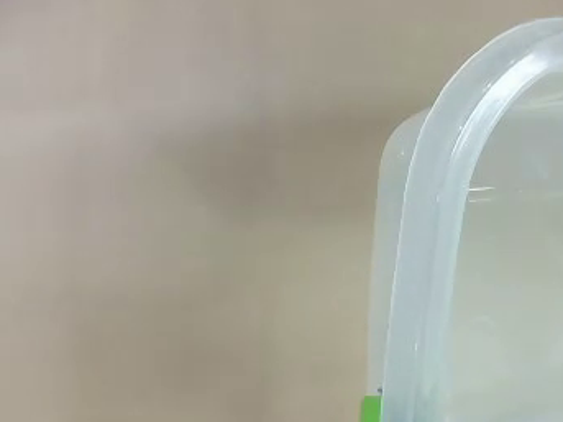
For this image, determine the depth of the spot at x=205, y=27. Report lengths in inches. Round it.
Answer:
about 14 inches
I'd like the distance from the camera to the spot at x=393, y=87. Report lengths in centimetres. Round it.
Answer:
about 37 centimetres
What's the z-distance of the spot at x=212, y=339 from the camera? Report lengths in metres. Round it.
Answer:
about 0.37 metres
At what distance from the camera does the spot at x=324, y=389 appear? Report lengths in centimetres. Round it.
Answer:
about 38 centimetres
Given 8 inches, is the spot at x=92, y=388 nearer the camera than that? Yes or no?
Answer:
no
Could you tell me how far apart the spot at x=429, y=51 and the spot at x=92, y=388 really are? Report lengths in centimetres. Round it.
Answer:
about 30 centimetres
